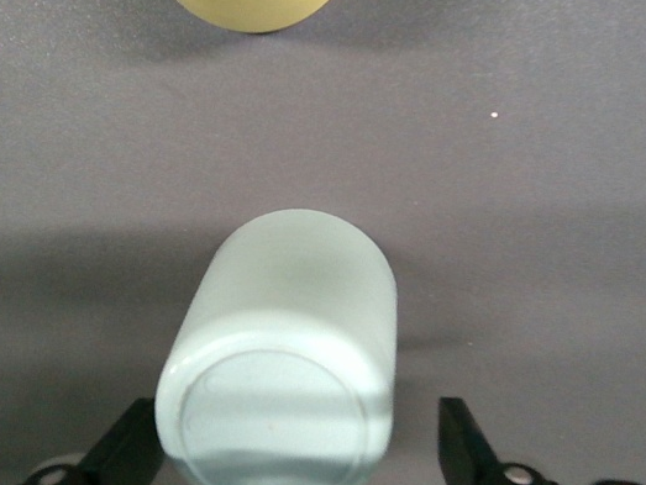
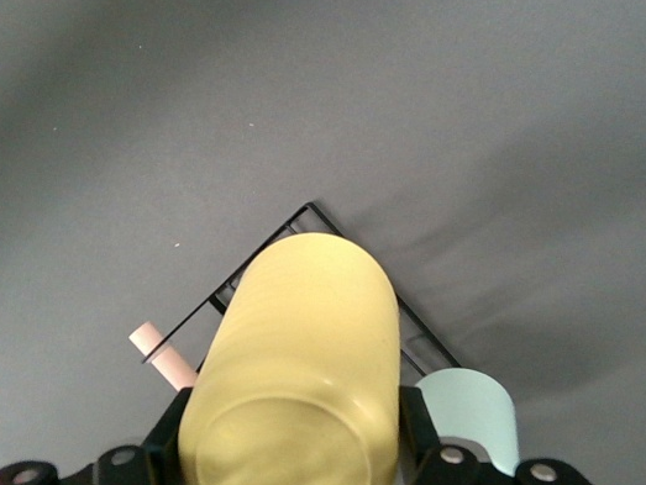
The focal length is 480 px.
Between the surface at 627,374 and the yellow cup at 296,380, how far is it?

370 millimetres

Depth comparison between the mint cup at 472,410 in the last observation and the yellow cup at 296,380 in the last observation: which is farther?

the mint cup

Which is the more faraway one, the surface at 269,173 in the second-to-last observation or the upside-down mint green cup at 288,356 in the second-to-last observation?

the surface at 269,173 in the second-to-last observation

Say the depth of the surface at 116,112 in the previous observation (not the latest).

176 millimetres

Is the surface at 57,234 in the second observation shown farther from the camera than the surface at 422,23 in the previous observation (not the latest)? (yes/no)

yes

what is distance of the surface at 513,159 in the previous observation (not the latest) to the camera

180 millimetres

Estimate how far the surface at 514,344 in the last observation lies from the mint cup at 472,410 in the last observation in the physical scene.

114 millimetres

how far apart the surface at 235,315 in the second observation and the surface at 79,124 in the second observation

341 millimetres

